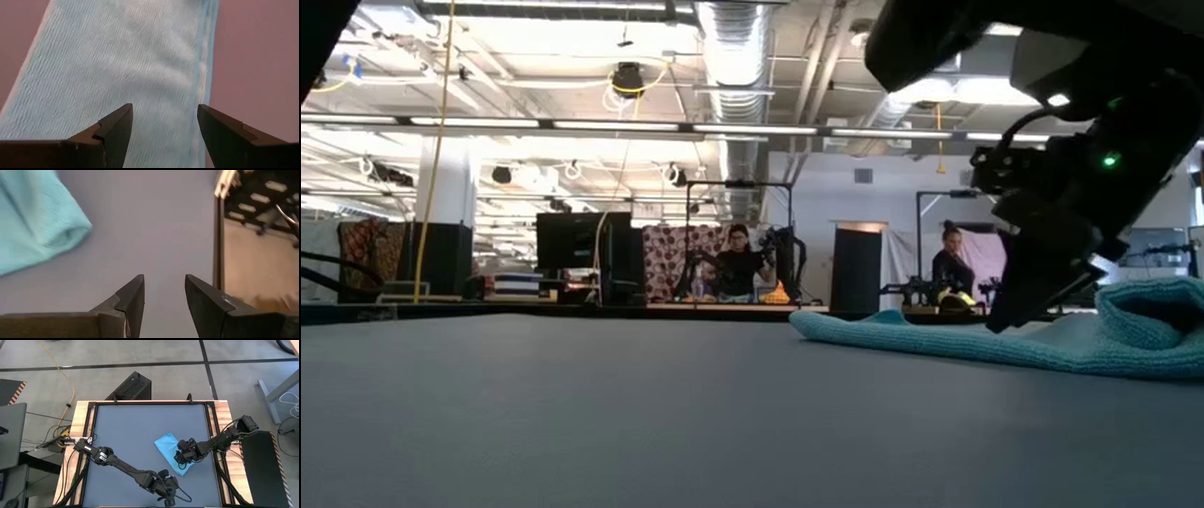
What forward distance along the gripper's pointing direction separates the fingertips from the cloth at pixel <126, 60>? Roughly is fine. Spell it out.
five centimetres
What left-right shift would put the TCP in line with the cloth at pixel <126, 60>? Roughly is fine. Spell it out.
three centimetres to the left
